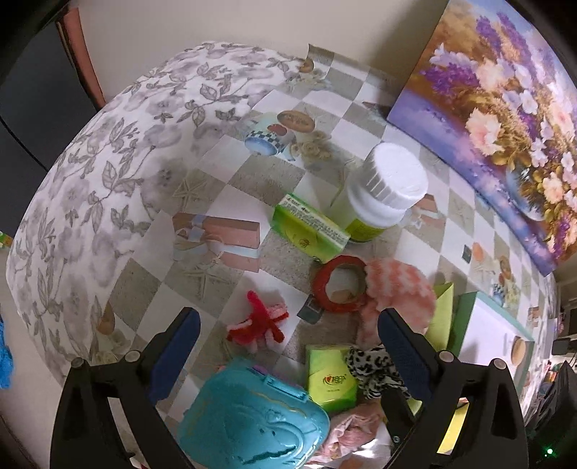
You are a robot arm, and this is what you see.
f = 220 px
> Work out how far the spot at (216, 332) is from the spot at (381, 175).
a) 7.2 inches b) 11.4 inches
a
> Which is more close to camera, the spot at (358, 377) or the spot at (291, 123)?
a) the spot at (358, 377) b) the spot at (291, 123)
a
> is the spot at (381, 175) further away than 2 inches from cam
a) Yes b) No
a
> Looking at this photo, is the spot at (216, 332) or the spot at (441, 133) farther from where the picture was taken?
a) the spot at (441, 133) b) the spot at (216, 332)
a
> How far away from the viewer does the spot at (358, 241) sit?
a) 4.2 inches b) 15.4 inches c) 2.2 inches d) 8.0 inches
d
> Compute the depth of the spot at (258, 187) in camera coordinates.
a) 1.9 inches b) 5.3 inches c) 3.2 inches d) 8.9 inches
d
